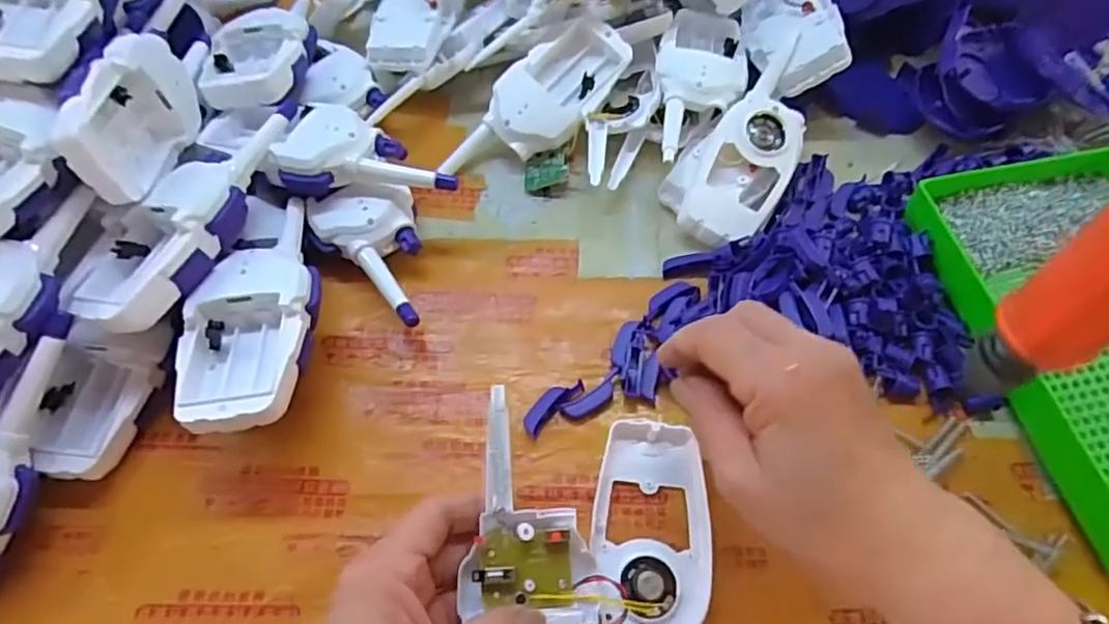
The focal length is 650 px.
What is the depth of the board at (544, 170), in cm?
45.7
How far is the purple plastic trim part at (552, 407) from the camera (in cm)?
37.0
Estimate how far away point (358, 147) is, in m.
0.392
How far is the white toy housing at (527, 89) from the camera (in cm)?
46.2
